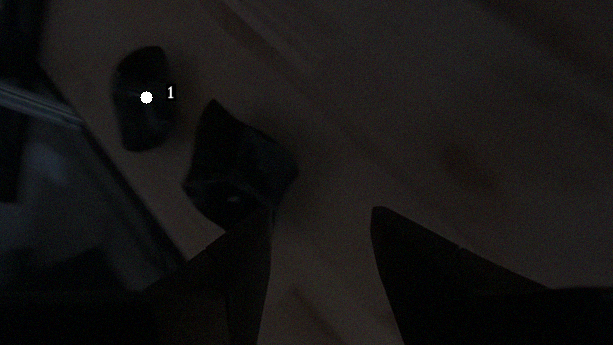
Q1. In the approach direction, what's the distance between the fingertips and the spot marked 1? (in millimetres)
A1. 197

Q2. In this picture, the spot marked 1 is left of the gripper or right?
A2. left

